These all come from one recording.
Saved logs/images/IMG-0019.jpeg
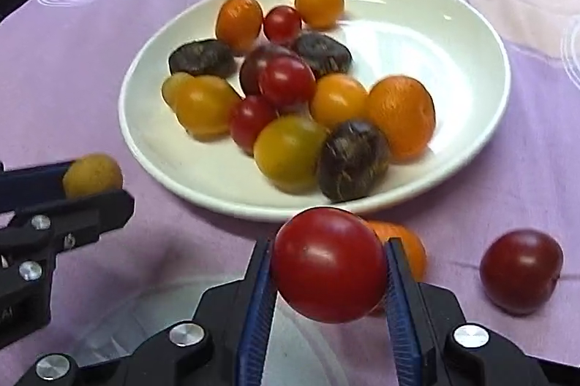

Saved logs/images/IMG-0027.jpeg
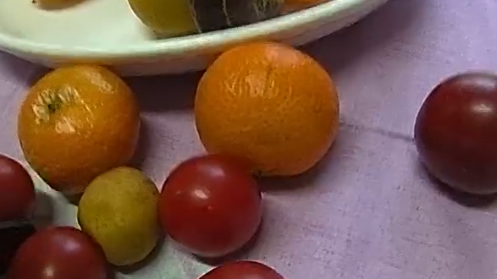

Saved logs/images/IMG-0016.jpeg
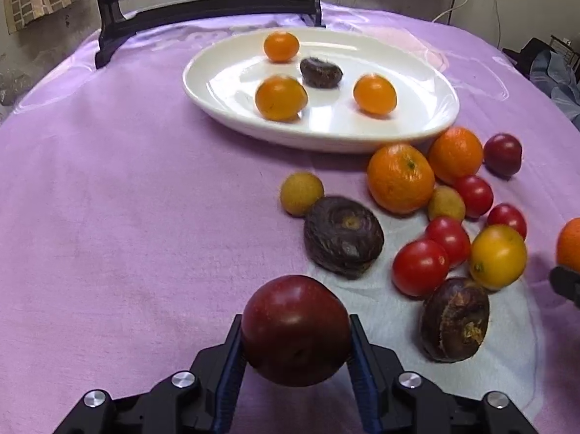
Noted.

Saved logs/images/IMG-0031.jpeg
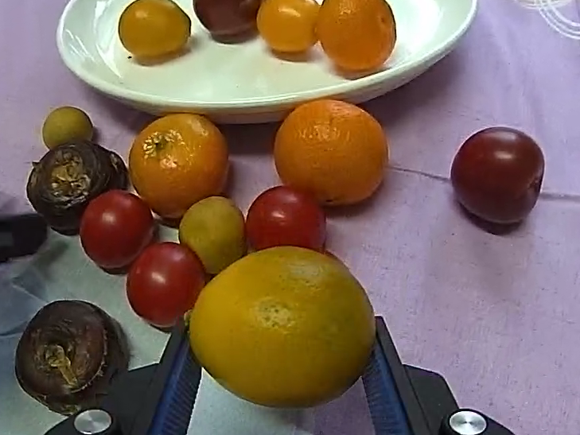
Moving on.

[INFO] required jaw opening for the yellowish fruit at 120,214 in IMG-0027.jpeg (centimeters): 2.4
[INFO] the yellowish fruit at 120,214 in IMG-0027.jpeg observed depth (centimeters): 14.7
